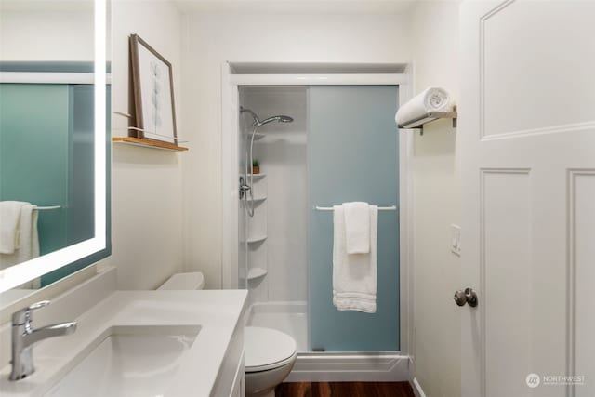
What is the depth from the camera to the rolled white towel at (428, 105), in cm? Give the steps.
Opposite edges: (394, 119), (454, 100)
True span across the line of sight ~ 27.4 cm
Span in the image = sqrt((454 - 394)**2 + (119 - 100)**2) = 63 px
Focal length ~ 330 px
Depth = focal length * true span / span in the image = 330 * 27.4 / 63 = 143.5 cm
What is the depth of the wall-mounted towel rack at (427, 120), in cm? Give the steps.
Opposite edges: (397, 128), (457, 113)
True span across the line of sight ~ 27.0 cm
Span in the image = sqrt((457 - 397)**2 + (128 - 113)**2) = 62 px
Depth = focal length * true span / span in the image = 330 * 27.0 / 62 = 143.7 cm
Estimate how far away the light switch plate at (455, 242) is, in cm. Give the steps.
Opposite edges: (455, 224), (455, 255)
True span across the line of sight ~ 14.3 cm
Span in the image = 255 - 224 = 31 px
Depth = focal length * true span / span in the image = 330 * 14.3 / 31 = 152.2 cm
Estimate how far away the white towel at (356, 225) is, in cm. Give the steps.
Opposite edges: (356, 201), (358, 254)
True span across the line of sight ~ 33.5 cm
Span in the image = sqrt((358 - 356)**2 + (254 - 201)**2) = 53 px
Depth = focal length * true span / span in the image = 330 * 33.5 / 53 = 208.6 cm
